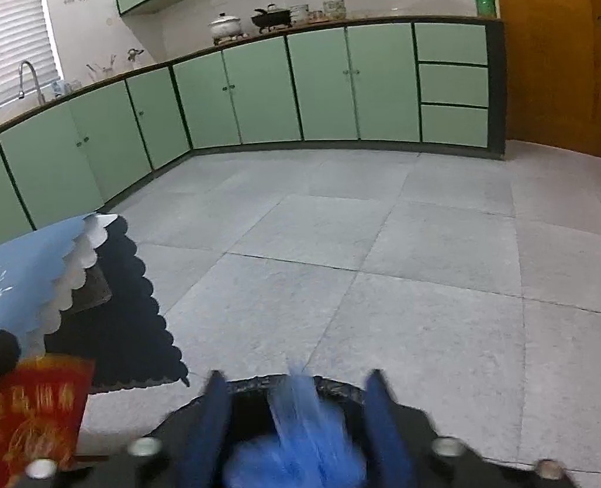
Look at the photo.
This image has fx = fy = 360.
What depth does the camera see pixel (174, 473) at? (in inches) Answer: 2.4 in from the camera.
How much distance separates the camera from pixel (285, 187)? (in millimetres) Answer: 1650 mm.
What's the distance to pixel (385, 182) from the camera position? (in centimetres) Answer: Depth: 154.3 cm.
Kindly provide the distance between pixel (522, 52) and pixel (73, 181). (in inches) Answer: 106.2 in or so.
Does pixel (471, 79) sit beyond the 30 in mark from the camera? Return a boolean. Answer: True
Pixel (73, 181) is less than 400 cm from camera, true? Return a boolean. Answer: True
